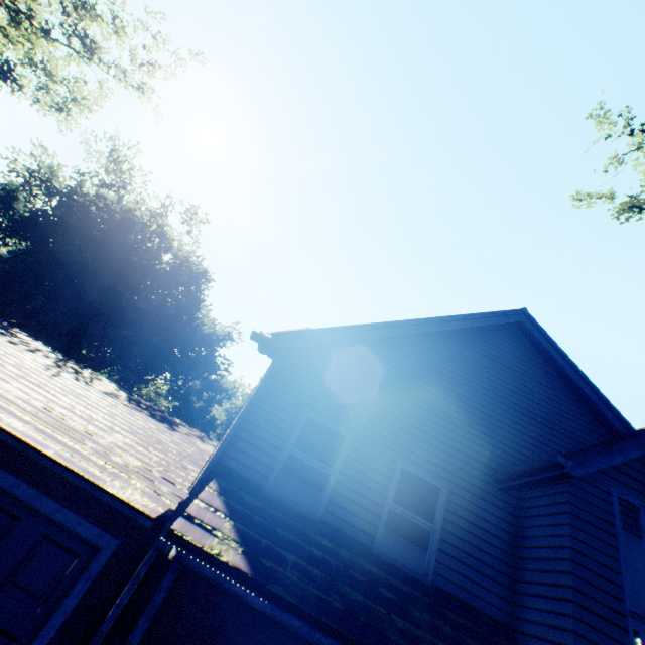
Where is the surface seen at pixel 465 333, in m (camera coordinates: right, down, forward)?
(3.73, 0.28, 8.45)

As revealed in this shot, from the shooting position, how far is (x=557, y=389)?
26.3ft

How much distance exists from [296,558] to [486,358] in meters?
6.27

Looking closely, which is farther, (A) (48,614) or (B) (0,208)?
(B) (0,208)

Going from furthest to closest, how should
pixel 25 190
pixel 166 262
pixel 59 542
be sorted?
pixel 166 262, pixel 25 190, pixel 59 542

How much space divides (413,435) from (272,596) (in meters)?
3.79

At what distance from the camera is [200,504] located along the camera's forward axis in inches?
175

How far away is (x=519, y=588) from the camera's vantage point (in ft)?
17.4

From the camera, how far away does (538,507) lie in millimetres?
5723

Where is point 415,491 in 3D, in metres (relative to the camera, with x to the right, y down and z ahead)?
(4.04, 7.32, 13.99)

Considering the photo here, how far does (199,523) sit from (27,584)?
248 centimetres

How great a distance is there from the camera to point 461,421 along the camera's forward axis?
6.94 meters

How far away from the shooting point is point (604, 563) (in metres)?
4.81

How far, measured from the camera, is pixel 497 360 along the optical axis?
815 cm

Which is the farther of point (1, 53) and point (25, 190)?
point (25, 190)

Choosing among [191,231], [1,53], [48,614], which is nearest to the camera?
[48,614]

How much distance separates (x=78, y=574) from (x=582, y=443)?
31.7 ft

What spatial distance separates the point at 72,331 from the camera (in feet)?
104

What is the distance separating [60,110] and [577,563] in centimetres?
1767

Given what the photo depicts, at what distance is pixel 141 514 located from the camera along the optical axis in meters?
3.88

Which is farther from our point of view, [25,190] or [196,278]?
[196,278]

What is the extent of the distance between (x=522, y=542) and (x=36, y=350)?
12.8 m

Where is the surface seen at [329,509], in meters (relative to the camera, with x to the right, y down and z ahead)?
(0.11, 3.16, 5.46)
